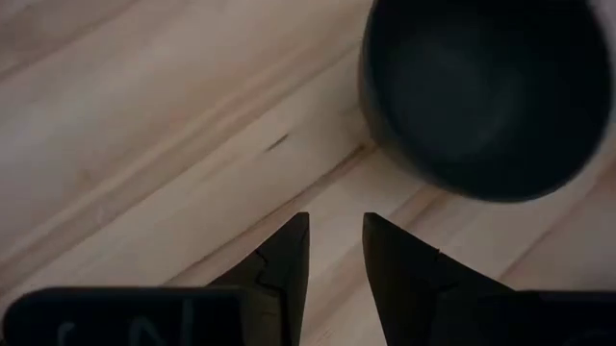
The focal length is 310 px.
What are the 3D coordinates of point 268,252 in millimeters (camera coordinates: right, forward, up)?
(-10, 74, -18)

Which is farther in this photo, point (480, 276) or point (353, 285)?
point (353, 285)

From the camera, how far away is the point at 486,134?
218 millimetres

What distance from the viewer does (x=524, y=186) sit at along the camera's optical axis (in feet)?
0.56

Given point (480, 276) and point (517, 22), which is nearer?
point (480, 276)

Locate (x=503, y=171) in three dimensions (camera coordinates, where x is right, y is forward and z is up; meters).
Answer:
(0.121, 0.194, 0.003)

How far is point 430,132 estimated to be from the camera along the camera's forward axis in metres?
0.22

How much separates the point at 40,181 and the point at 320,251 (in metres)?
0.19

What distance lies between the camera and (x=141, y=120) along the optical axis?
206mm

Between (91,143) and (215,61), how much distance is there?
0.10 meters

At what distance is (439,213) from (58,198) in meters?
0.26

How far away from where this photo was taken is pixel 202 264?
0.674 ft

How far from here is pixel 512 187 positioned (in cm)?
17.4

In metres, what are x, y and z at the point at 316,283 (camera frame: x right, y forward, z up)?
(0.004, 0.216, -0.074)

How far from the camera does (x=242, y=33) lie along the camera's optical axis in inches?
8.66

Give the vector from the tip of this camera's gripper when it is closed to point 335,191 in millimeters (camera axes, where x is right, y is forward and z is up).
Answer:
(8, 113, 8)

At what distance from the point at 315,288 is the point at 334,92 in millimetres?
140

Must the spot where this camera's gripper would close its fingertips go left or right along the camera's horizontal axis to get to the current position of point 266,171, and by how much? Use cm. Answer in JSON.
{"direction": "left", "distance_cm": 4.1}

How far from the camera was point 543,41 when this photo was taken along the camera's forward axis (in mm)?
195

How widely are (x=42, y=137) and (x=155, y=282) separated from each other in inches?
4.59

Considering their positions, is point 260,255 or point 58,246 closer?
point 260,255

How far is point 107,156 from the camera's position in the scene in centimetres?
20.1

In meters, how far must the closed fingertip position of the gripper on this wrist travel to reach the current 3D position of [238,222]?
0.12

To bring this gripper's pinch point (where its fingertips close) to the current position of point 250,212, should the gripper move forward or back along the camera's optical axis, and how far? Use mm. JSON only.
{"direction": "forward", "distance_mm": 103}

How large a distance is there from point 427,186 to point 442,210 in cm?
2.1
